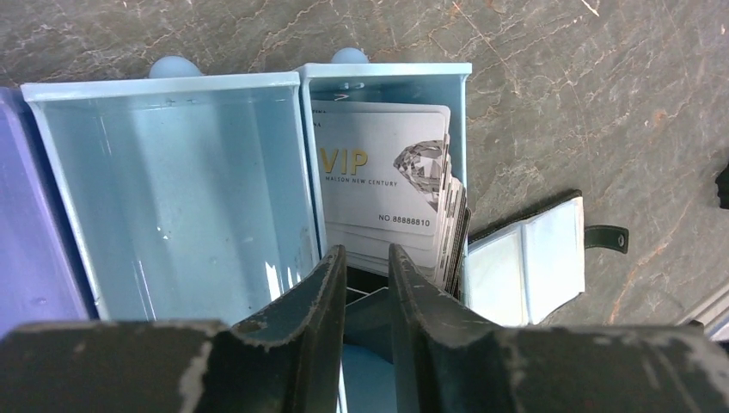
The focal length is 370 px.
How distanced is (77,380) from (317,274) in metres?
0.081

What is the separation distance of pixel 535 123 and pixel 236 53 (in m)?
0.218

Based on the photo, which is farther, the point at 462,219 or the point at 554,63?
the point at 554,63

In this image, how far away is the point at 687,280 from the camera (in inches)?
17.86

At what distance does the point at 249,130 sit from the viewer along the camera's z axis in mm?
192

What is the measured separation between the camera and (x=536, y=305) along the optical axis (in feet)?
1.026

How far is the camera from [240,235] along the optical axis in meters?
0.202

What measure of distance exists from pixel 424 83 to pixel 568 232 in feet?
0.713

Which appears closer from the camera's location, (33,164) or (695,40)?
(33,164)

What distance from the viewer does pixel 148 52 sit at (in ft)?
0.550

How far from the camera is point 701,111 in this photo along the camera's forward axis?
390 mm

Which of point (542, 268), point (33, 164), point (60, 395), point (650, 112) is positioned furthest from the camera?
point (650, 112)

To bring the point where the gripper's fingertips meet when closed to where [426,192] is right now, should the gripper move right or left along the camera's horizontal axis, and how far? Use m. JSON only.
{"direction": "right", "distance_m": 0.027}

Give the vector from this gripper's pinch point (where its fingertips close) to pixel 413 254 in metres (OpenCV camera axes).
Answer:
(0.022, 0.003, 0.024)

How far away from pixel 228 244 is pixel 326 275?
111mm

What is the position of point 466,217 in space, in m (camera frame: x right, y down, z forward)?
(0.045, 0.004, 0.175)

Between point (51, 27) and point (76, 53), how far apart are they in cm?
1.2

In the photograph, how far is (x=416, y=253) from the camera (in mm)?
173

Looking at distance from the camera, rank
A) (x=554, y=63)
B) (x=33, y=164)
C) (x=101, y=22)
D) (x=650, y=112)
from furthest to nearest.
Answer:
(x=650, y=112), (x=554, y=63), (x=101, y=22), (x=33, y=164)

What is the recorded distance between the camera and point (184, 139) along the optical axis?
17.9cm

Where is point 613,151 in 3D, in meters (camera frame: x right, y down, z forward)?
(0.221, -0.052, 0.335)

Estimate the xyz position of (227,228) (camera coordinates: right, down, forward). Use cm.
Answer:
(-7.6, 1.1, 19.8)

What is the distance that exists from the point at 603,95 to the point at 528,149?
0.096m

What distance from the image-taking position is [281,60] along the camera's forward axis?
0.194 m

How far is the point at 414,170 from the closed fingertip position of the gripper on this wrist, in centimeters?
4.4

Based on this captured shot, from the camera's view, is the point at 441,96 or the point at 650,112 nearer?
the point at 441,96

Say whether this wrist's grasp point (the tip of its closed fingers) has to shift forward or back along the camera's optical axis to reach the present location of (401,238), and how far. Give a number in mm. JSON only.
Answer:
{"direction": "forward", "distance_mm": 25}
